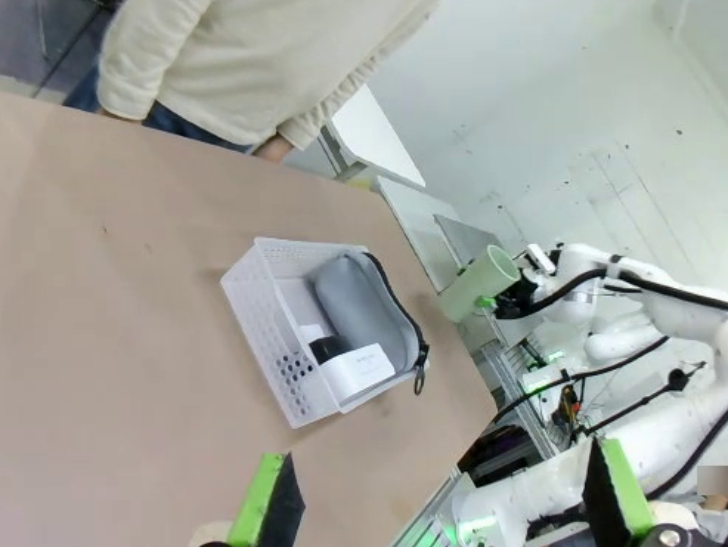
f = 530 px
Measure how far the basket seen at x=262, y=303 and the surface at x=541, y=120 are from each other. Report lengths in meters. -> About 3.44 meters
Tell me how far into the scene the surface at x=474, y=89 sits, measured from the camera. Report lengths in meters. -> About 3.43 meters
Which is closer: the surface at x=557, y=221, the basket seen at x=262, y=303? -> The basket seen at x=262, y=303
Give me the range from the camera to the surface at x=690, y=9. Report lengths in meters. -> About 2.51 meters
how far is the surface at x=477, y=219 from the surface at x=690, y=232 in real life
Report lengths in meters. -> About 1.51 meters
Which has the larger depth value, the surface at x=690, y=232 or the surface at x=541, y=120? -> The surface at x=541, y=120
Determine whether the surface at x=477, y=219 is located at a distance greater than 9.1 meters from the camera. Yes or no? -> No
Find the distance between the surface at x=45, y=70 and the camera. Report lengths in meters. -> About 1.44 meters
